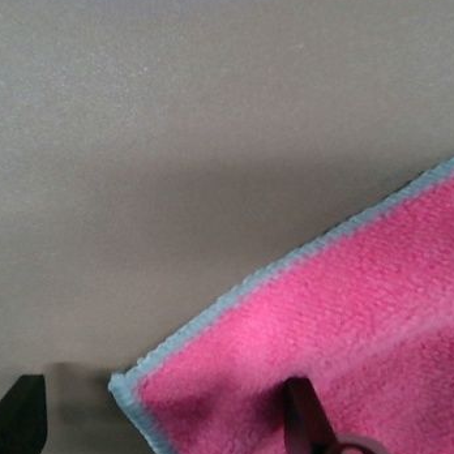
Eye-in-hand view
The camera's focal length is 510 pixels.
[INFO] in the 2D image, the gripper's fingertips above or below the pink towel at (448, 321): below
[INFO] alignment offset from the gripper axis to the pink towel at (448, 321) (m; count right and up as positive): (+0.082, +0.030)
